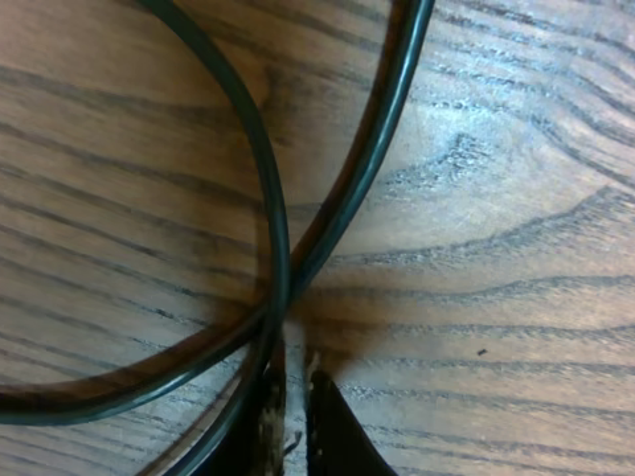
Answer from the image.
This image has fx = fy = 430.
[request] Let me know whether the surface at (386,32) is farther from the camera than 35 millimetres. Reply YES or NO.
[reply] YES
[request] how far away is the surface at (589,218) from the camera in this shot
Answer in mm. A rough figure will do. Leave out the unit.
[reply] 86
[request] What depth would a depth sensor at the camera report for the surface at (128,202) in mm? A rough figure will do. Leave out the unit.
[reply] 84
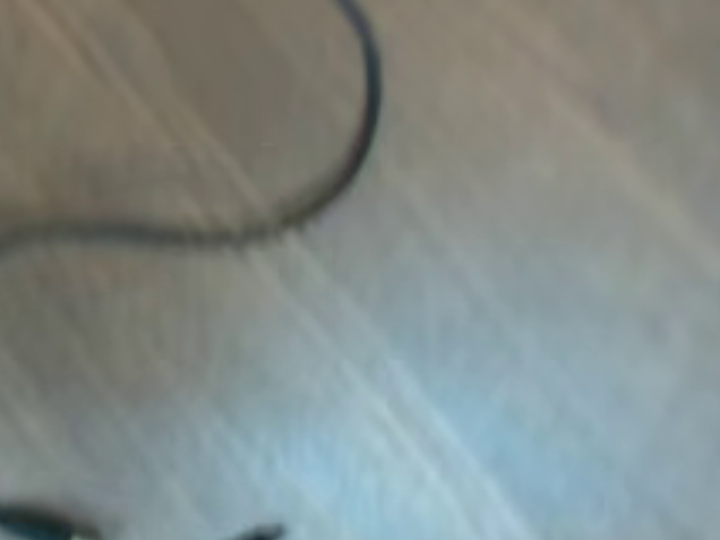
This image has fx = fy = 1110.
[request] Let me know whether the surface at (168,144) is farther from the camera than 300 millimetres. Reply YES or NO.
[reply] YES
[request] how far away is the surface at (93,521) from the camera in this shot
Answer in mm. A rough figure will do. Leave out the unit.
[reply] 405
[request] What depth would a depth sensor at the camera report for the surface at (371,497) in mm? A rough figure will do. Leave out the unit.
[reply] 423
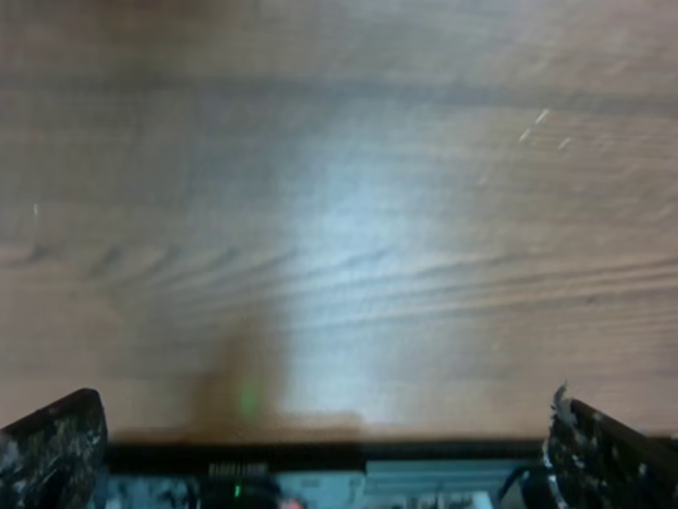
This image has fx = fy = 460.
[request] Let me know whether the surface at (14,161) is farther from the camera than 380 millimetres. Reply YES or NO.
[reply] NO
[request] how far away is the surface at (185,78) from the camera in this shot
Answer in mm. A rough figure will do. Leave out the unit.
[reply] 186
[request] What depth would a depth sensor at the camera report for the surface at (301,242) in mm? A rough figure will do. Leave out the unit.
[reply] 243
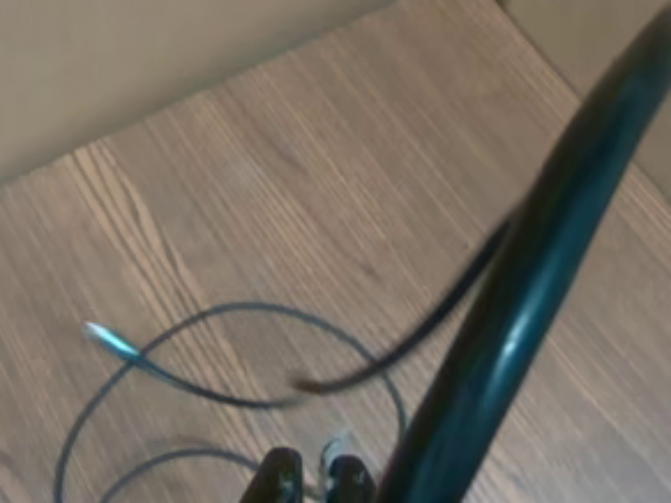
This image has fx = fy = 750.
[request] Let me know whether the surface at (192,123) is farther from the camera than 1100 millimetres. Reply YES or NO.
[reply] NO
[request] how far away is the surface at (95,404) from the camera in this shot
Answer in mm. A rough figure will do. Leave out the unit.
[reply] 514
[request] What depth would a depth sensor at the camera report for the surface at (300,252) in mm? A rough figure will do. Leave out the unit.
[reply] 577
